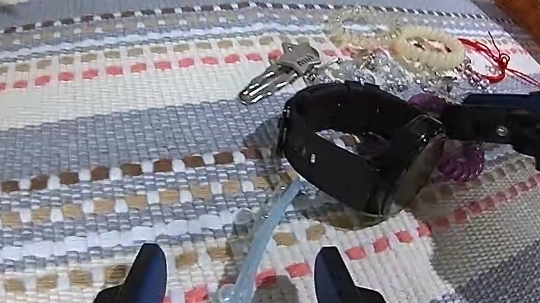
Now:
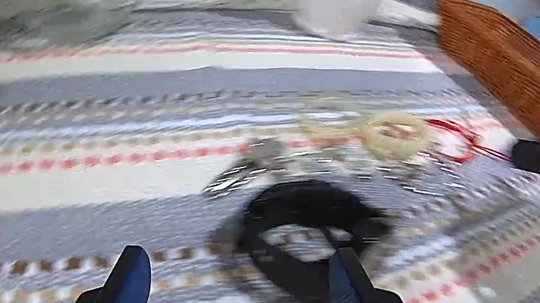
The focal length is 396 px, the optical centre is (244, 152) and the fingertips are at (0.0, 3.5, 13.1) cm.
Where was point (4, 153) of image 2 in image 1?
[19, 69]
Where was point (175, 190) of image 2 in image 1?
[205, 97]
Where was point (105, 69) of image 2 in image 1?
out of view
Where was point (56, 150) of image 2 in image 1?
[76, 62]
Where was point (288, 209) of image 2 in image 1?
[331, 111]
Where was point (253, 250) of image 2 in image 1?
[300, 149]
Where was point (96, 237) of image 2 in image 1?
[123, 145]
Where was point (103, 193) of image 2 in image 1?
[128, 102]
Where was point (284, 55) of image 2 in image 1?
out of view
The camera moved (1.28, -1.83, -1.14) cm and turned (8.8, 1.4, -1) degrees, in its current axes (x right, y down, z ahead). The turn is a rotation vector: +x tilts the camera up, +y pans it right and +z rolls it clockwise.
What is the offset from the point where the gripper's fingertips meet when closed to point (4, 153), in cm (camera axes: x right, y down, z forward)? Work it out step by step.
Same point in image 1: (19, 69)
Lens distortion: too large to triangulate
Depth ≈ 19.7 cm
Right of the camera ≈ -13.7 cm
Down from the camera ≈ 0.0 cm
Offset = (right, down, depth) - fingertips = (-13.7, 0.0, 19.7) - (0.0, 3.5, 13.1) = (-13.7, -3.5, 6.6) cm
Between the fingers? no
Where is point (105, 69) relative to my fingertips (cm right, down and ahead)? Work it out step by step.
Same point in image 1: out of view, so can't triangulate
Depth ≈ 27.7 cm
Right of the camera ≈ -10.3 cm
Down from the camera ≈ -6.2 cm
Offset = (right, down, depth) - fingertips = (-10.3, -6.2, 27.7) - (0.0, 3.5, 13.1) = (-10.3, -9.7, 14.6) cm
Between the fingers? no
